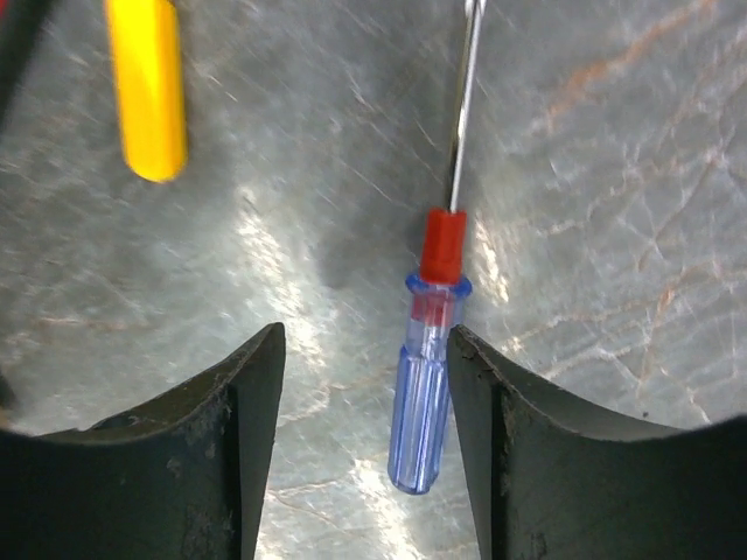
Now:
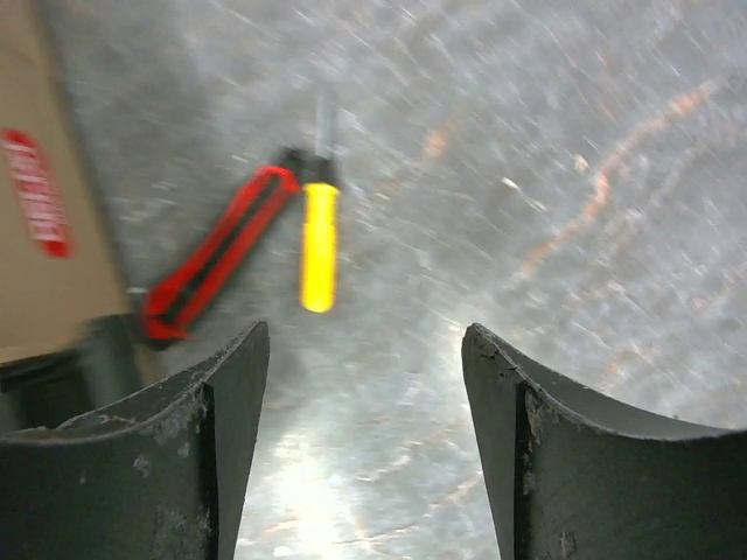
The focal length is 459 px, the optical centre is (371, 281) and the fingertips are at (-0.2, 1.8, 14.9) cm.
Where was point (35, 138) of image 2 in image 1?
out of view
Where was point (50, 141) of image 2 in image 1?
out of view
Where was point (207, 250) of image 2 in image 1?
out of view
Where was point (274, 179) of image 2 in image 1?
out of view
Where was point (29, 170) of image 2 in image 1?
out of view
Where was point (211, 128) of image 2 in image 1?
out of view
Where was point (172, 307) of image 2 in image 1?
out of view
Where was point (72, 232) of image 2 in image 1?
out of view
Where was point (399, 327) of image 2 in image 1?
[312, 212]
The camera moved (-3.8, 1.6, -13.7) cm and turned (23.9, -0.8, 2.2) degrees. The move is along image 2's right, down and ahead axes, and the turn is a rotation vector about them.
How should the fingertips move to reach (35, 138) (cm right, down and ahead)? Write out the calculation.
In image 1: out of view, so can't triangulate
Depth by eye ≈ 27.2 cm
Right of the camera ≈ -20.2 cm
Down from the camera ≈ -8.6 cm
Offset = (right, down, depth) − fingertips = (-20.2, -8.6, 27.2) − (-0.2, 1.8, 14.9) = (-20.0, -10.4, 12.3) cm
Between the fingers? no
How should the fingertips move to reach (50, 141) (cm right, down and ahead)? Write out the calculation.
In image 1: out of view, so can't triangulate
Depth by eye ≈ 28.8 cm
Right of the camera ≈ -20.4 cm
Down from the camera ≈ -8.9 cm
Offset = (right, down, depth) − fingertips = (-20.4, -8.9, 28.8) − (-0.2, 1.8, 14.9) = (-20.2, -10.7, 13.9) cm
Between the fingers? no
